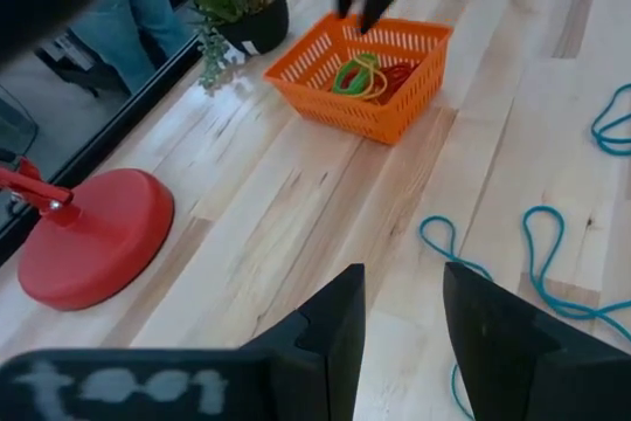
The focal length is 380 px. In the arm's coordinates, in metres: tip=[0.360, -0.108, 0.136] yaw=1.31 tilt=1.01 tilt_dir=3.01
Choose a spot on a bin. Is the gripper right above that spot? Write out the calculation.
Bin: at (361, 76)
Going straight down, the gripper lands at: (440, 392)
Offset right in the image ≈ -0.048 m
Offset up in the image ≈ 0.292 m
Image right, in the arm's axes = (cos(yaw), sin(yaw)) = (cos(1.31), sin(1.31)) = (0.258, 0.966)
Image up, in the arm's axes = (-sin(yaw), cos(yaw)) = (-0.966, 0.258)
Move = offset right * image right + offset up * image up = -0.048 * (0.258, 0.966) + 0.292 * (-0.966, 0.258) = (-0.294, 0.029) m
Target = tip + move = (0.360, -0.108) + (-0.294, 0.029) = (0.066, -0.079) m
Distance to move = sqrt((-0.294)^2 + 0.029^2) = 0.295 m
Lined up (within 0.02 m)? 0.295 >= 0.02, so no
